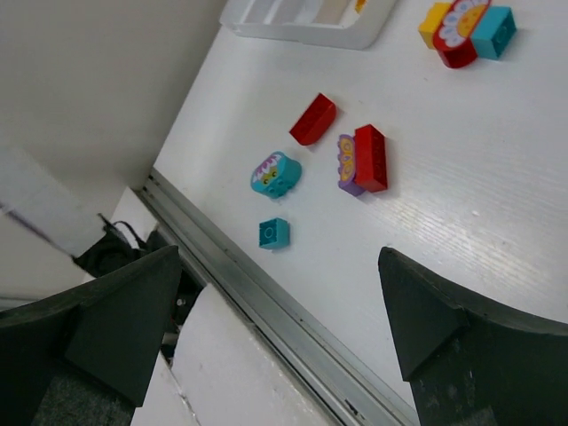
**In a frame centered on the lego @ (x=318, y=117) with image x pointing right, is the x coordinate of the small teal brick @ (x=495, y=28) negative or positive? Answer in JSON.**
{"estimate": "positive"}

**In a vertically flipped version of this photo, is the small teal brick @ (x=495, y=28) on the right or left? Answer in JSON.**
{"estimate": "right"}

